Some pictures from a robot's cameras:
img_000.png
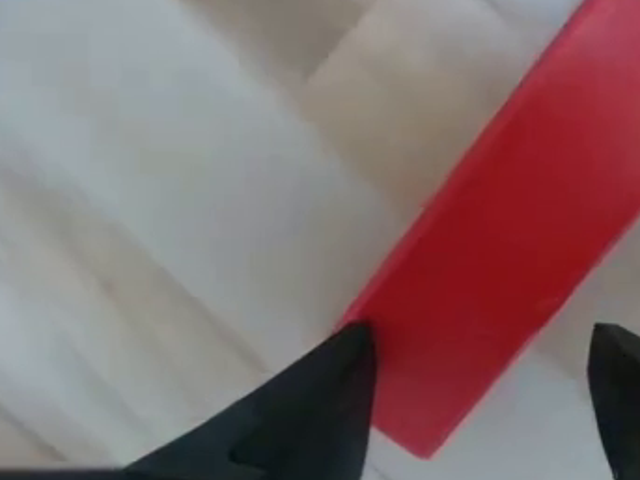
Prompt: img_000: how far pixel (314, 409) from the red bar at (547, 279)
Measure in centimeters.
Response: 4.4

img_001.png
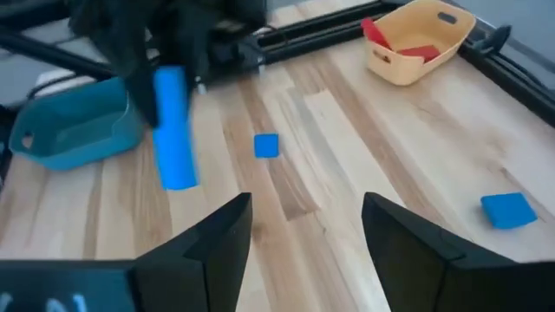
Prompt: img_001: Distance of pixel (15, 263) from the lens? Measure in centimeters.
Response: 3.5

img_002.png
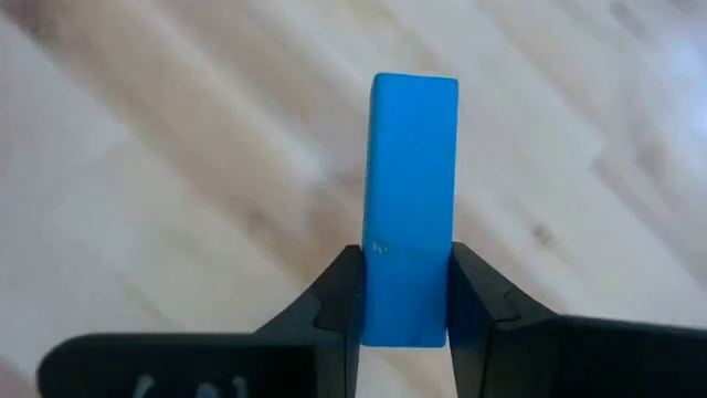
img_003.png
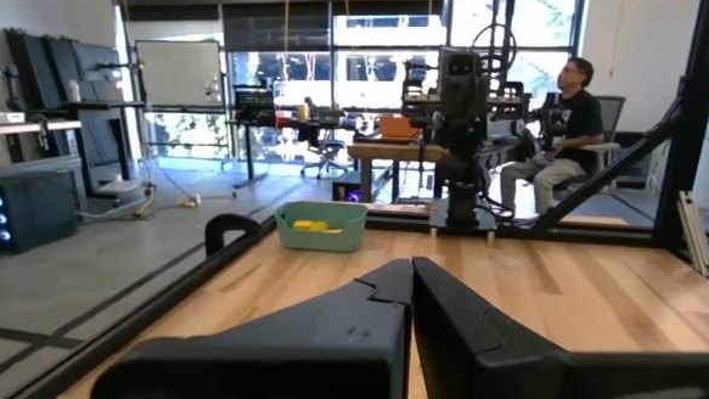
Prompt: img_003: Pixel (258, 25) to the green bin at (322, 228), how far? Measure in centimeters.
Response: 476.1

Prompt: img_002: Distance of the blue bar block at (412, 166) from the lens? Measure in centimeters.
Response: 10.0

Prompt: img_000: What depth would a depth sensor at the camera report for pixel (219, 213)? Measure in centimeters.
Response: 10.4

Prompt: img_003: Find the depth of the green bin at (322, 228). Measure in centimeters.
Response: 70.5

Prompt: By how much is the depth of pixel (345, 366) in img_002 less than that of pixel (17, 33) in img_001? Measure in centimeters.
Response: 28.2

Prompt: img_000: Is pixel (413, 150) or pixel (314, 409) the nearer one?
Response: pixel (314, 409)

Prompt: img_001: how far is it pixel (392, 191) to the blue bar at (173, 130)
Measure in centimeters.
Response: 25.5

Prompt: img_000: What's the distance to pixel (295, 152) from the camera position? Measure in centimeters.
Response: 9.9

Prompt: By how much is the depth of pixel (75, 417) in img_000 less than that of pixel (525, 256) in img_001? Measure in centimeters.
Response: 15.1

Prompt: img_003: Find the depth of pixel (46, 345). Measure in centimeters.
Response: 186.3

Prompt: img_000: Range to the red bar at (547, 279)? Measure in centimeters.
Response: 9.2

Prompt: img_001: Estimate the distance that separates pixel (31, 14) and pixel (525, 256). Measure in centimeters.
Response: 96.7

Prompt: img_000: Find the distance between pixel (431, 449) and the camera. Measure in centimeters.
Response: 10.4

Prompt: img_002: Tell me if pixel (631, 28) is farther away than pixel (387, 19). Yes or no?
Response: yes

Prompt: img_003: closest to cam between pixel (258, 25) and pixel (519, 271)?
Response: pixel (519, 271)

